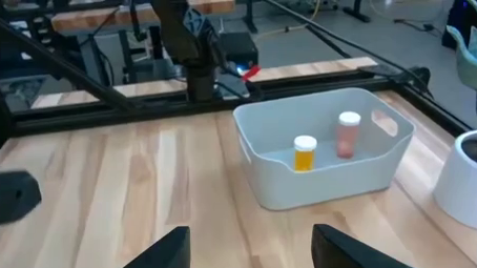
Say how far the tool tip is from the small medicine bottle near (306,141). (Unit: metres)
0.326 m
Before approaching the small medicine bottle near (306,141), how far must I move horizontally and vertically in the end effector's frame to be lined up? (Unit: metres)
right 0.087 m and down 0.040 m
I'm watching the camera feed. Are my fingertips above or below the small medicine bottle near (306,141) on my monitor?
below
